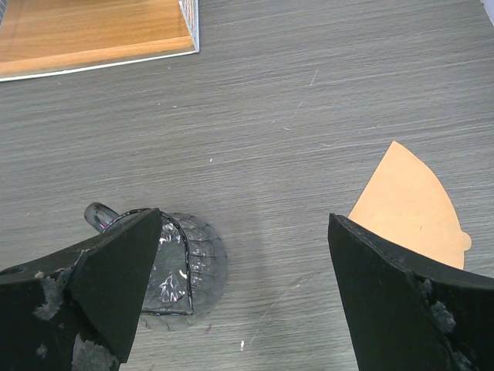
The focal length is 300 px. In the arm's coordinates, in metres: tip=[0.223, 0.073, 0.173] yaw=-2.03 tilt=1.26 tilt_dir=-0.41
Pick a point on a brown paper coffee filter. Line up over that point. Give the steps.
Brown paper coffee filter: at (404, 205)
Spot straight below the gripper: (265, 264)
Offset right in the image ≈ 0.144 m
Offset up in the image ≈ 0.059 m
Image right, in the arm's axes = (cos(yaw), sin(yaw)) = (cos(-2.03), sin(-2.03)) = (-0.443, -0.896)
Image up, in the arm's axes = (-sin(yaw), cos(yaw)) = (0.896, -0.443)
Move = offset right * image right + offset up * image up = 0.144 * (-0.443, -0.896) + 0.059 * (0.896, -0.443) = (-0.011, -0.155) m
Goal = tip + move = (0.223, 0.073) + (-0.011, -0.155) = (0.212, -0.082) m
Length of the move = sqrt((-0.011)^2 + (-0.155)^2) = 0.155 m
Lined up before moving (within 0.02 m)? 0.155 >= 0.02, so no
